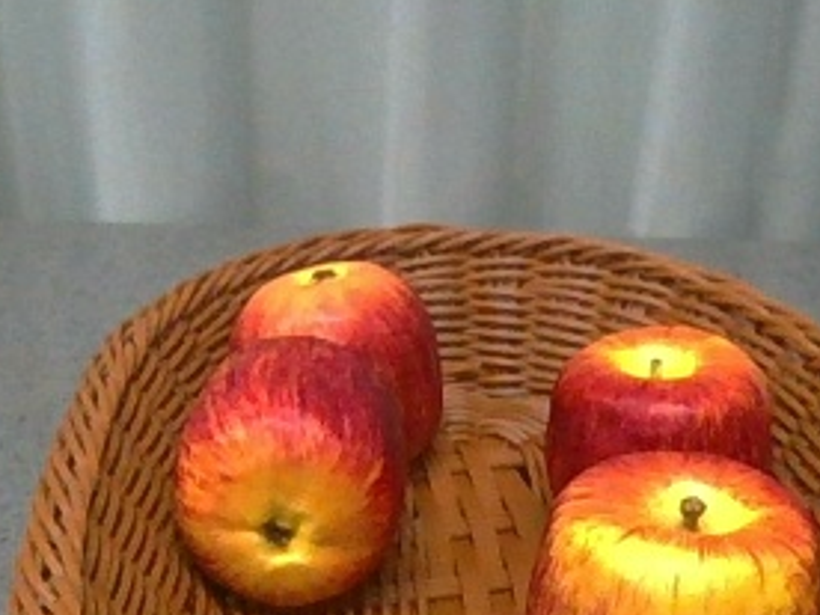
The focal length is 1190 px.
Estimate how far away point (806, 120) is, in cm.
65.9
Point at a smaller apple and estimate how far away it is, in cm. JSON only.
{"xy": [652, 387], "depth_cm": 33.4}
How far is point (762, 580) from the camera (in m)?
0.256
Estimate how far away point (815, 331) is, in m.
0.388
